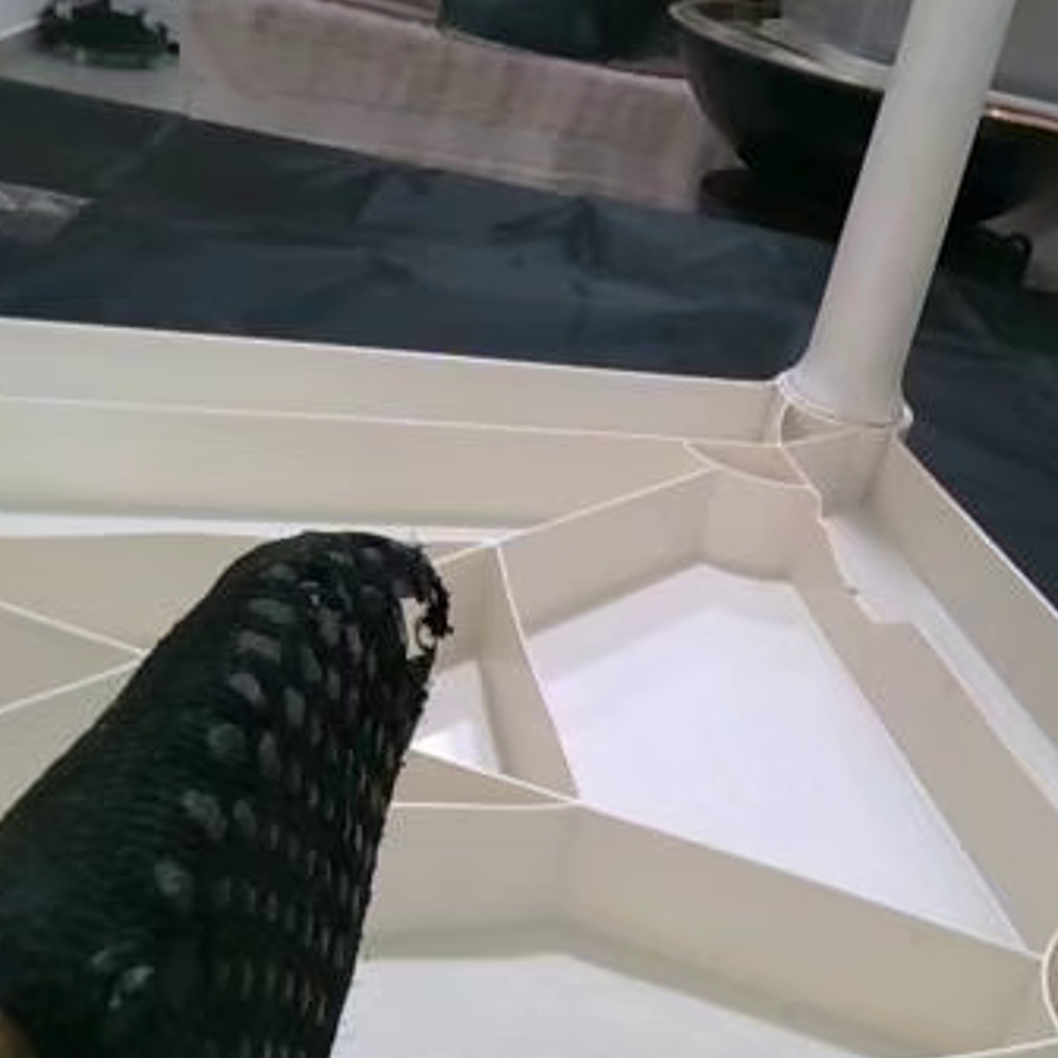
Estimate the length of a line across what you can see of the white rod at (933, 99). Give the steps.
True size ~ 3.3 cm
Edges: (888, 87), (982, 113)
Size in pixels = sqrt((982 - 888)**2 + (113 - 87)**2) = 98 px
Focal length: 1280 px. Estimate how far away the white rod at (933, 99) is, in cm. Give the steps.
Distance from the camera = focal length * true size / size in pixels = 1280 * 3.3 / 98 = 43.1 cm
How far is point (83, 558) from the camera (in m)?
0.31
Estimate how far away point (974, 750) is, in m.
0.34
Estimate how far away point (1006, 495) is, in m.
0.53
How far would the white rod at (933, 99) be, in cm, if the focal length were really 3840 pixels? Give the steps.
Distance from the camera = focal length * true size / size in pixels = 3840 * 3.3 / 98 = 129.3 cm
